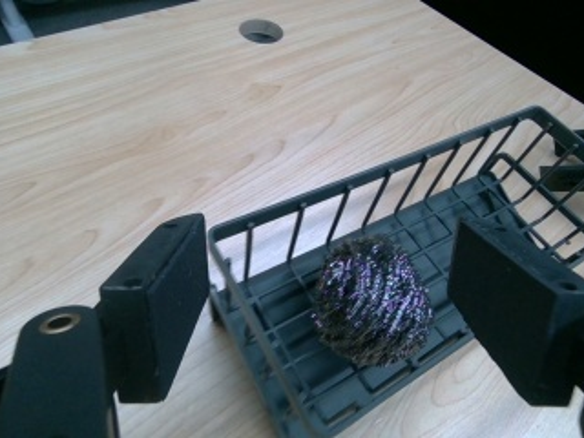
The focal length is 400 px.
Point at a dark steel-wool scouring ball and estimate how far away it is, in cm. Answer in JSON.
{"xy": [373, 316], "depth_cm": 16.9}
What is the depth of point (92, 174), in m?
0.298
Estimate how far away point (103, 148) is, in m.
0.314
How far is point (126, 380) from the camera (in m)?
0.071
